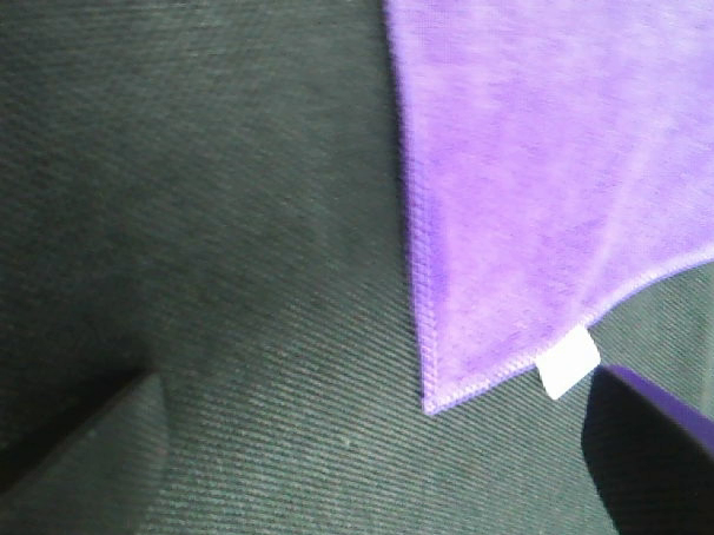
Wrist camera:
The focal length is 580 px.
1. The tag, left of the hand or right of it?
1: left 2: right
2
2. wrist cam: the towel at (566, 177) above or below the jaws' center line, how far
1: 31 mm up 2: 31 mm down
1
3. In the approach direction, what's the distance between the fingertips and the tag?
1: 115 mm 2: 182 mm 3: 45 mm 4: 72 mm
4
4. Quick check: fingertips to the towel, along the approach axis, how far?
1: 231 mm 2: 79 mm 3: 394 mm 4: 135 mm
2
